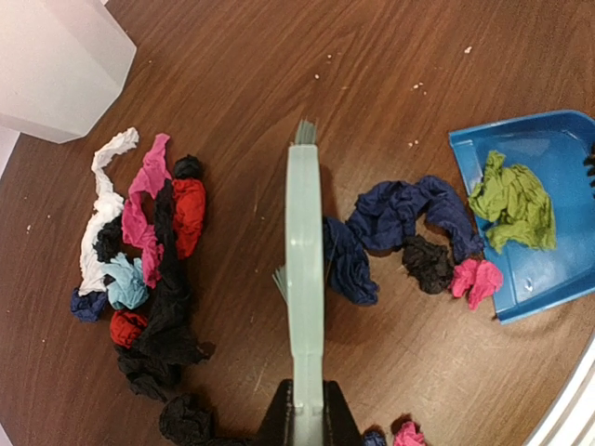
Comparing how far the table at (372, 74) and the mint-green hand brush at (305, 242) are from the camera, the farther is the table.
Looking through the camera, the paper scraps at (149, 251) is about 205 mm away.
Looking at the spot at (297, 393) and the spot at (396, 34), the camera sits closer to the spot at (297, 393).
